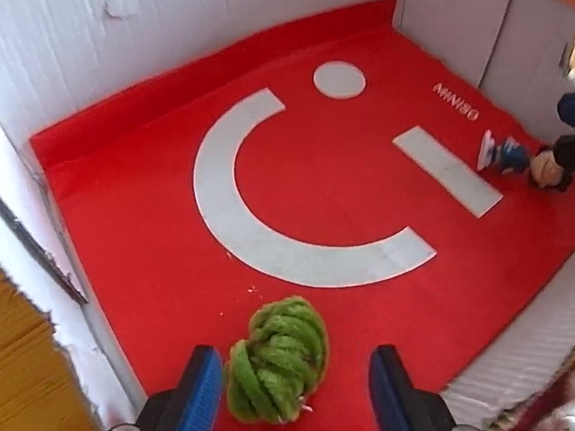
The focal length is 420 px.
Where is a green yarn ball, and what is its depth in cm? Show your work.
Pixel: (272, 369)
Edge pixels: (240, 421), (313, 308)
Apparent size = sqrt((313 - 240)^2 + (421 - 308)^2) = 135 px
Real size ≈ 4.4 cm
Depth = focal length * real size / apparent size = 420 * 4.4 / 135 = 13.7 cm
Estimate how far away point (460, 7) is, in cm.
23.0
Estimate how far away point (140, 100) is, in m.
0.209
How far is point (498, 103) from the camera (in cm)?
25.1
